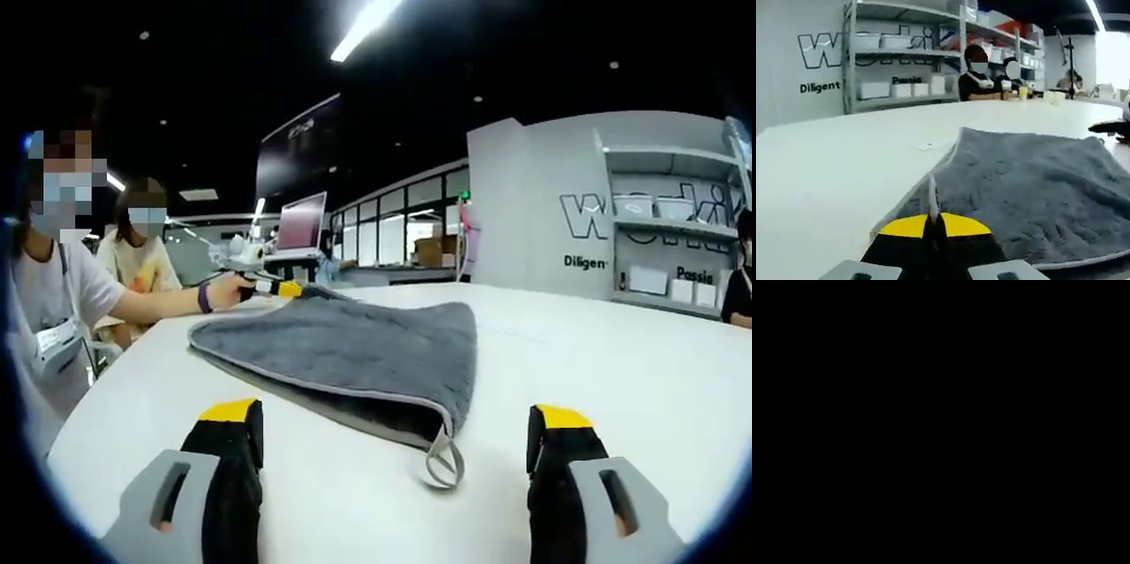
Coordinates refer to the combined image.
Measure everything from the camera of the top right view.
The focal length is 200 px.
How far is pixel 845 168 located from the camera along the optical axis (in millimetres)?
288

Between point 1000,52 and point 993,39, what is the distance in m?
0.571

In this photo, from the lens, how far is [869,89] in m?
2.113

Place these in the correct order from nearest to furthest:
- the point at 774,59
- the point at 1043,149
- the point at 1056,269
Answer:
the point at 1056,269 < the point at 1043,149 < the point at 774,59

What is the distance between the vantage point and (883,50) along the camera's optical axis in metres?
1.925

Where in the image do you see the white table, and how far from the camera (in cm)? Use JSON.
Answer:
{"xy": [799, 184], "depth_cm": 22.5}

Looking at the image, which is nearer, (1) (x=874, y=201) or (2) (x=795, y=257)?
(2) (x=795, y=257)

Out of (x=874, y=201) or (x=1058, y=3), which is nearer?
(x=874, y=201)

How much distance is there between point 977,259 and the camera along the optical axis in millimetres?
68

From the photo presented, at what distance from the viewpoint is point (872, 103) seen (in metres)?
2.021

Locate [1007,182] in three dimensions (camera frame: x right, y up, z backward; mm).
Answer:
(77, -51, -221)

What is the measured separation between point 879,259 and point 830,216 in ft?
0.483

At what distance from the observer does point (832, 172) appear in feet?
0.896

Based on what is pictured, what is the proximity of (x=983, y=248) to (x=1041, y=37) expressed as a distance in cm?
551.9

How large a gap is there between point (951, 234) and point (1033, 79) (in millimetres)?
4885

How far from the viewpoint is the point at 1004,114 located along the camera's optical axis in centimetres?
75.8

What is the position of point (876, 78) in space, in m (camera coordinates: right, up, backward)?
(-0.886, 0.817, -2.418)

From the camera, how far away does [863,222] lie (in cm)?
17.3
